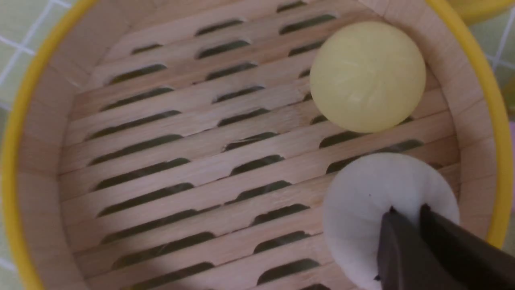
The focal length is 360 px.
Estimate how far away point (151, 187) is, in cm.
19.5
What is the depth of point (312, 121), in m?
0.201
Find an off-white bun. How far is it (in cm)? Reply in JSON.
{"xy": [374, 193], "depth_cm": 11.8}
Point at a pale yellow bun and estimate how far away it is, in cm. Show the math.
Location: (368, 76)
Endpoints: (310, 76), (426, 76)
Apparent span = 426 - 310 = 116 px
Actual span ≈ 5.5 cm
Depth = focal length × actual span / apparent span = 360 × 5.5 / 116 = 17.1 cm
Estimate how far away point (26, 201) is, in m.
0.168
